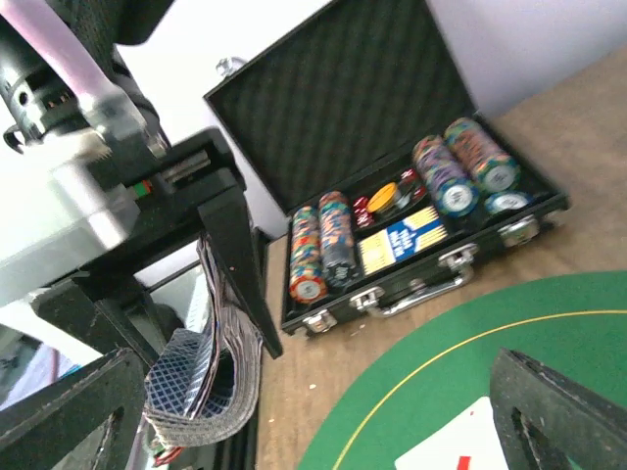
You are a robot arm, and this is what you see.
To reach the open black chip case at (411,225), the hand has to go right.
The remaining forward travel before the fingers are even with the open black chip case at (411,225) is 30.8 centimeters.
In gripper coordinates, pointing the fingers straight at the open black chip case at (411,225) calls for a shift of 10.3 centimeters to the right and 9.4 centimeters down.
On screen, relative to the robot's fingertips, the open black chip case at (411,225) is higher.
